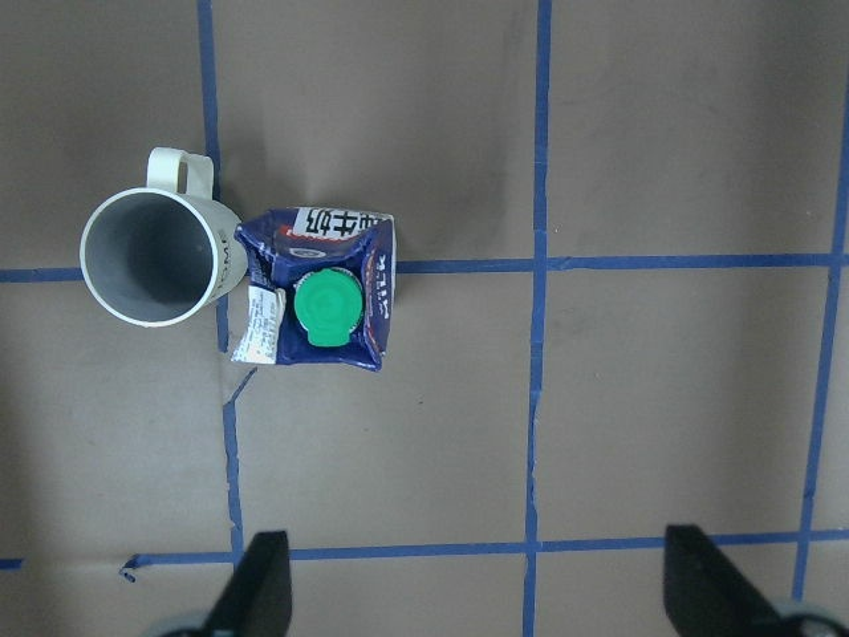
gripper line to the cup near (161,255), vertical (wrist cam):
up by 3 inches
